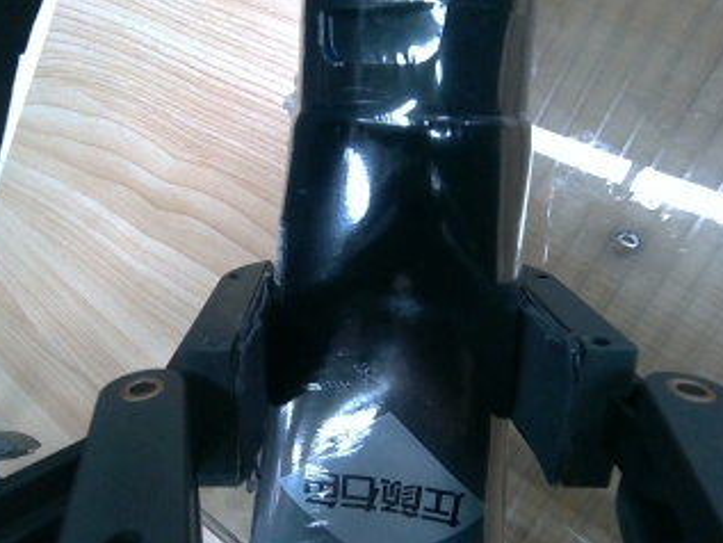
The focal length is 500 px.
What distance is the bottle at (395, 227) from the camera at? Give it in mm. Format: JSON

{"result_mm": 78}

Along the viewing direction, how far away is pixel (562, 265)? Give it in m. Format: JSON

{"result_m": 0.178}

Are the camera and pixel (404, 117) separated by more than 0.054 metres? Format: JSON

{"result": true}

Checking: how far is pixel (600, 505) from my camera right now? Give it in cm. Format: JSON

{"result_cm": 17.6}

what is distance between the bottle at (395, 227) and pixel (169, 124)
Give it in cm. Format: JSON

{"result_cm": 20.6}

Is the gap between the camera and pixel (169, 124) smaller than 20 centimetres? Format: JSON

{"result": false}

